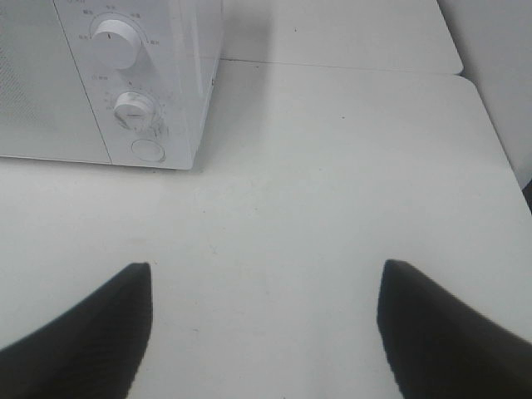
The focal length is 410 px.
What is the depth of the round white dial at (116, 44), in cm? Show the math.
Physical span ≈ 3.9 cm
Opposite edges: (106, 64), (127, 23)
Span in pixels = sqrt((127 - 106)^2 + (64 - 23)^2) = 46 px
Distance from the camera = focal length * physical span / span in pixels = 410 * 3.9 / 46 = 34.8 cm
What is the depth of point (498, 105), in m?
0.58
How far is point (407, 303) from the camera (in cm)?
10.1
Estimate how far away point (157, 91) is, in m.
0.39
